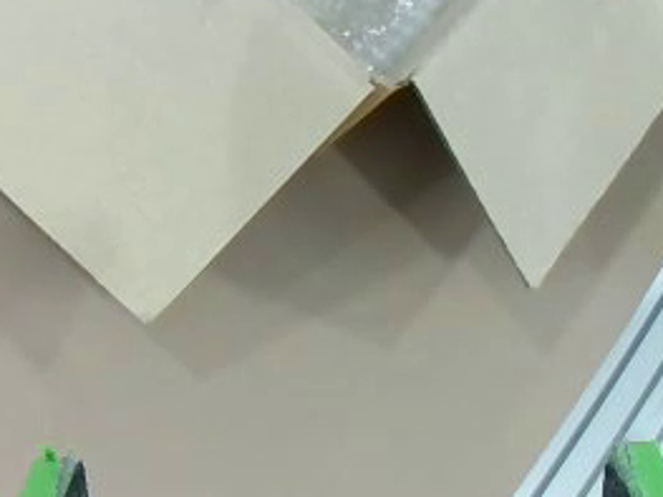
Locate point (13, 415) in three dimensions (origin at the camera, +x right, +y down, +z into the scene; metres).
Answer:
(-0.137, 0.072, 0.374)

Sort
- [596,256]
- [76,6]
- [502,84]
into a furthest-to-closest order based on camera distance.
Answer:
[596,256] > [502,84] > [76,6]

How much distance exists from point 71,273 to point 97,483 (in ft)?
0.304

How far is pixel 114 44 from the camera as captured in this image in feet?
1.100

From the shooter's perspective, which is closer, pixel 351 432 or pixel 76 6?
pixel 76 6

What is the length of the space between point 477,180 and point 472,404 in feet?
0.429

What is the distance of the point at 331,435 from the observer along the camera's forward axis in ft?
1.371

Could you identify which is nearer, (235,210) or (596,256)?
(235,210)

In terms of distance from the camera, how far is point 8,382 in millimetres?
376

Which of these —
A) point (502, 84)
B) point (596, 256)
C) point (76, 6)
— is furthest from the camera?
point (596, 256)

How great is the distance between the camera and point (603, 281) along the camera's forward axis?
0.478m

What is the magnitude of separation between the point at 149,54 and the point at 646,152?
300mm

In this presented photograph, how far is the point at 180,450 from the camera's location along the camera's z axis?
395mm

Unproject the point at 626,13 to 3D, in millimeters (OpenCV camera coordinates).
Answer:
(141, -111, 411)

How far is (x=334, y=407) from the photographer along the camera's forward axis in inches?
16.57

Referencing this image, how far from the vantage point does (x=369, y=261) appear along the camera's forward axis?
0.437 m

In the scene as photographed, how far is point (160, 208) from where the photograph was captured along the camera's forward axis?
13.71 inches

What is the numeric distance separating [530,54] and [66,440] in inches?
10.17

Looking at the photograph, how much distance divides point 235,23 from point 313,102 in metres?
0.042

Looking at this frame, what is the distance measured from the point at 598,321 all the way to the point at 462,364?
8.6 cm

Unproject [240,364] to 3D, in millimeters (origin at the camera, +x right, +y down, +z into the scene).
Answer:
(-41, 53, 410)

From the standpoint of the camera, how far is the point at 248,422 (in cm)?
40.7
